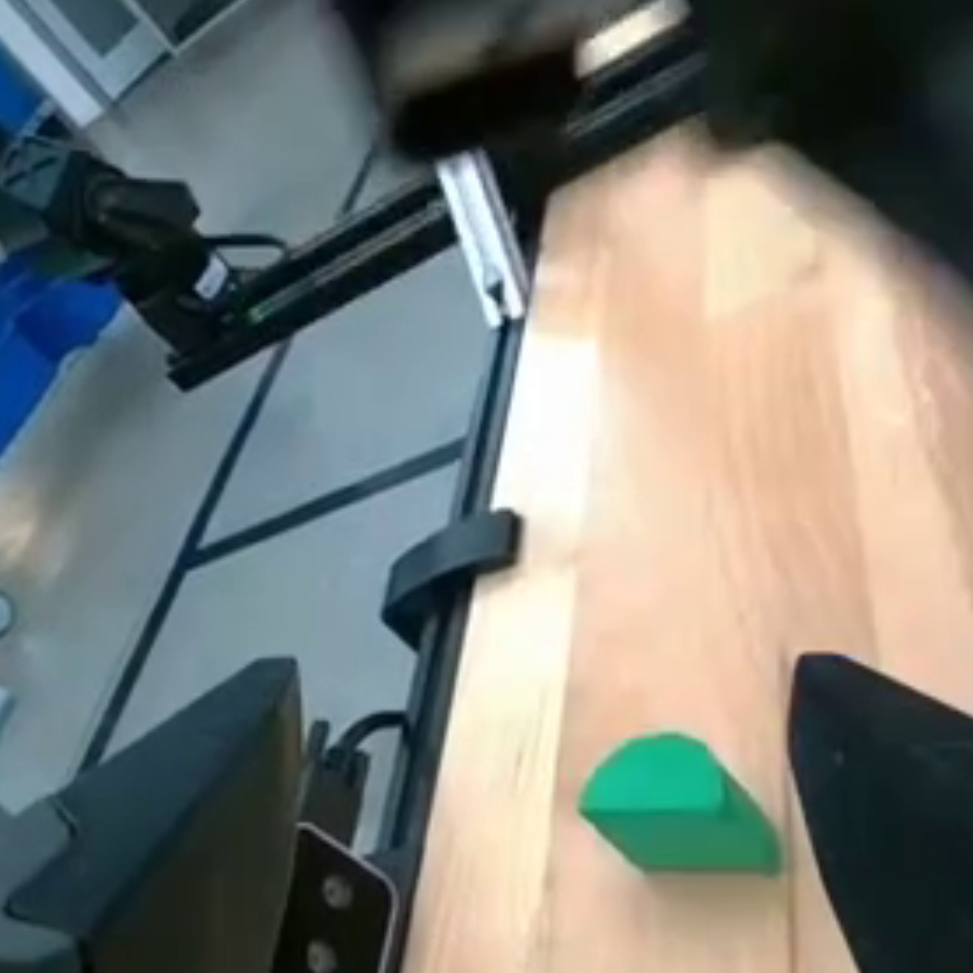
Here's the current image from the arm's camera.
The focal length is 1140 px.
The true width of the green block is four centimetres.
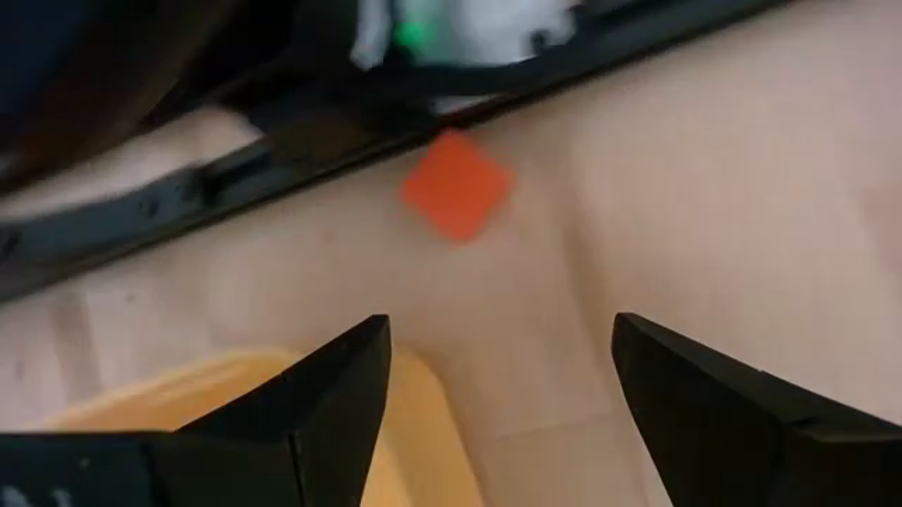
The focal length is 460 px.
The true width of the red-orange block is three centimetres.
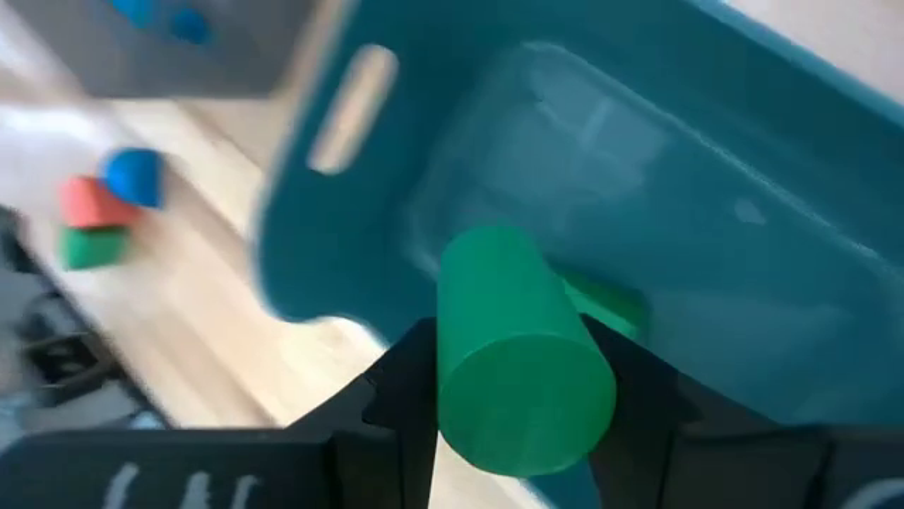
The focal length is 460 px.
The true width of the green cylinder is three centimetres.
